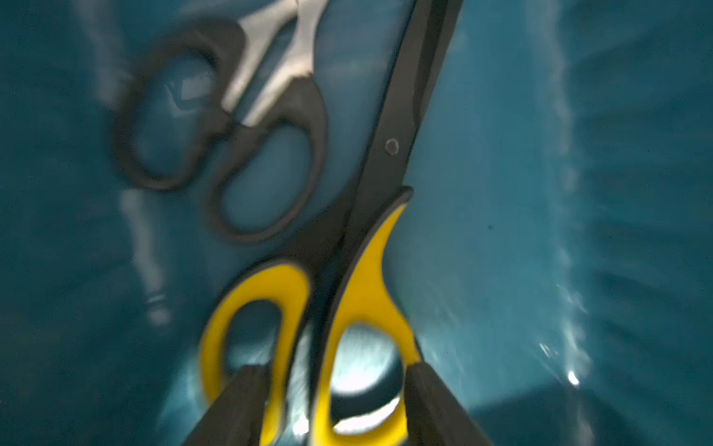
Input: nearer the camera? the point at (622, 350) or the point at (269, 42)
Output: The point at (269, 42)
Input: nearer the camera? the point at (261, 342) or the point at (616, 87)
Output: The point at (616, 87)
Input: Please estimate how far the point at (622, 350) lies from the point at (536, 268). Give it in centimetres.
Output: 3.6 cm
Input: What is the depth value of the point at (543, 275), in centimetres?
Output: 11.7 cm
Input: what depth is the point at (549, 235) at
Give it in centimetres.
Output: 11.3 cm
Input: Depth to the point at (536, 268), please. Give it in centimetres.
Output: 11.6 cm
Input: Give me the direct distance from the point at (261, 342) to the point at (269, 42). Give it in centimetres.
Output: 9.4 cm
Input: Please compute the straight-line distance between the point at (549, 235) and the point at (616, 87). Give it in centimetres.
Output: 4.6 cm
